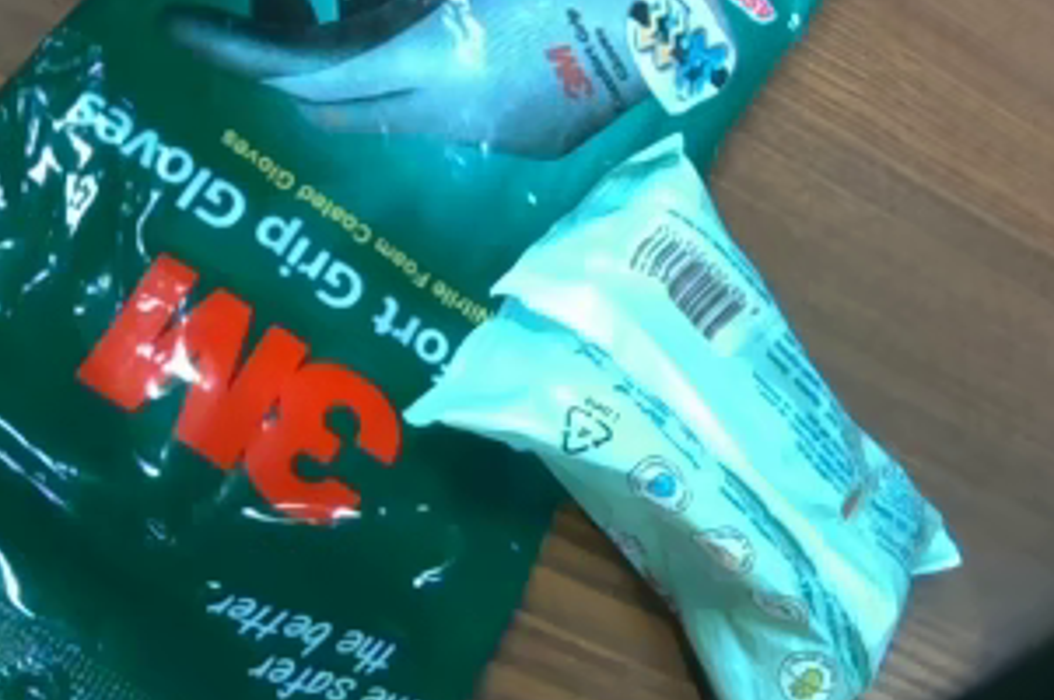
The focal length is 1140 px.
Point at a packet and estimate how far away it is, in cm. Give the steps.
Position in the image: (632, 376)
Endpoints: (522, 257), (887, 635)
Size in the image = sqrt((887 - 522)**2 + (635 - 257)**2) = 525 px
True size ~ 10.7 cm
Distance from the camera = focal length * true size / size in the image = 1140 * 10.7 / 525 = 23.2 cm
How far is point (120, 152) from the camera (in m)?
0.216
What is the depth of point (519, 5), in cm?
25.4
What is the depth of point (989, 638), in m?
0.288
